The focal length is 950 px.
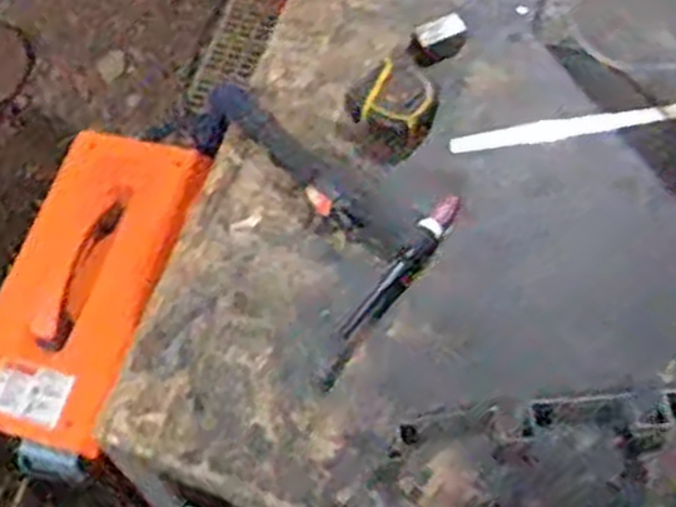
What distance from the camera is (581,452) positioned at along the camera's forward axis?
78.1 cm

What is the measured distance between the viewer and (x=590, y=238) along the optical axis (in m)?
0.868

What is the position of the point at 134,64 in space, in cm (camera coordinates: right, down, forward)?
(-42.9, -39.9, 194.5)

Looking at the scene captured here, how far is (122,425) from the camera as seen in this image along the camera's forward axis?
785mm

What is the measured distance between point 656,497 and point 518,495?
10.3 cm

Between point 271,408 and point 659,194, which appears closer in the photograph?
point 271,408

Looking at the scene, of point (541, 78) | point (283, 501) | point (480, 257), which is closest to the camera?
point (283, 501)

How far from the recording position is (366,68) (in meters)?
0.944

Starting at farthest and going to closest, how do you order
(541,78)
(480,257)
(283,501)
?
(541,78)
(480,257)
(283,501)

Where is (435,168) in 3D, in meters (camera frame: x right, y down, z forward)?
(0.090, -0.081, 0.900)

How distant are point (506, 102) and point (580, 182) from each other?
4.61 inches

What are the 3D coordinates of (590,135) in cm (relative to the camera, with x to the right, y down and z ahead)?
(24.0, -11.4, 92.7)

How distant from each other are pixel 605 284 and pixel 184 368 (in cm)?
37.2

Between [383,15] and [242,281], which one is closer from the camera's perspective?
[242,281]

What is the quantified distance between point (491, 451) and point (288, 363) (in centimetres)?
17.8

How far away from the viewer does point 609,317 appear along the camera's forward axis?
83.9cm

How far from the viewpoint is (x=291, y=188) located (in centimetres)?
89.5

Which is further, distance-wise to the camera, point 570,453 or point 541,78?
point 541,78

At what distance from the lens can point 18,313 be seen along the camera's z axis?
105.0 cm

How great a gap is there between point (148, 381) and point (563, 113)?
475 mm

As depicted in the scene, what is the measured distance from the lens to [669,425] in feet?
2.592

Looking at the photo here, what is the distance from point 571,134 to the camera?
0.930 meters

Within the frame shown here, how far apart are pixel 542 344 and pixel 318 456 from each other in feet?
0.695
